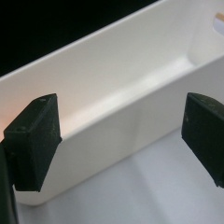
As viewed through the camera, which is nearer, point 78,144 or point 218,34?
point 78,144

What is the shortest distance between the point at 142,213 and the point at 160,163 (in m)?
0.05

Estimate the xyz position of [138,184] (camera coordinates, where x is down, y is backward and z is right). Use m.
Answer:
(0.073, -0.205, 0.027)

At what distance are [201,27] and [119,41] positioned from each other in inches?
4.13

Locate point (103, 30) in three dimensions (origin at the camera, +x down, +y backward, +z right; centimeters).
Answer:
(-8.2, -20.4, -0.8)

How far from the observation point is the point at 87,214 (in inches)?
7.81

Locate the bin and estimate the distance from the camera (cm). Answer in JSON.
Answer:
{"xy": [120, 70], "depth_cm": 24.9}

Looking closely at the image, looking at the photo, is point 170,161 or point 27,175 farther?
point 170,161

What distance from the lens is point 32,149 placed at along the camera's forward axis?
7.2cm

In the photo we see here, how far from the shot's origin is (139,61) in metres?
0.25

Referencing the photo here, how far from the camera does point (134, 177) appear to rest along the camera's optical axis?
21.0cm

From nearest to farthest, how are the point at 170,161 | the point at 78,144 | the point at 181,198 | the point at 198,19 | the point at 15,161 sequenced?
the point at 15,161 → the point at 78,144 → the point at 181,198 → the point at 170,161 → the point at 198,19

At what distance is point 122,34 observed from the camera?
0.22 metres

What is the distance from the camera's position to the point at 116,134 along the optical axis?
0.17 metres

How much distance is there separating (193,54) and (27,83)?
0.21 metres

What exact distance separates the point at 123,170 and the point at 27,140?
6.35 inches

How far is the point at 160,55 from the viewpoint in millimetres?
263

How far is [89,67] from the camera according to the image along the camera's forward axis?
0.741 feet
